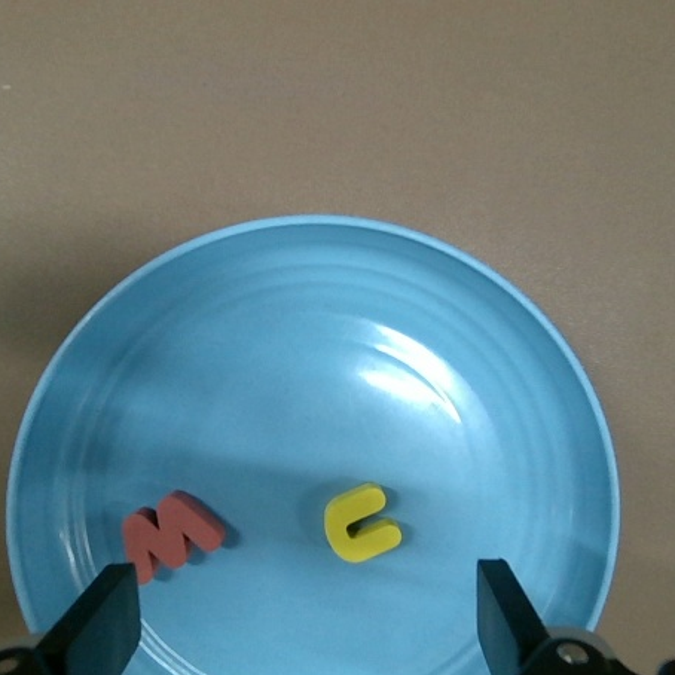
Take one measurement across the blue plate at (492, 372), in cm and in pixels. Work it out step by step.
Actual span ~ 19.0 cm
Edges: (12, 464), (616, 464)
Span in pixels = 616 - 12 = 604 px
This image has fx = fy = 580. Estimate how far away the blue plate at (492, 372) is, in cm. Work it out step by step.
Distance from the camera = focal length * actual span / span in pixels = 580 * 19.0 / 604 = 18.2 cm
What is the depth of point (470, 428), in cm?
20.4
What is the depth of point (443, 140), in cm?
20.2
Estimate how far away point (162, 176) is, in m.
0.20
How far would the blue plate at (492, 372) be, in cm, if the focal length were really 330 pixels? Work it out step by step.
Distance from the camera = focal length * actual span / span in pixels = 330 * 19.0 / 604 = 10.4 cm
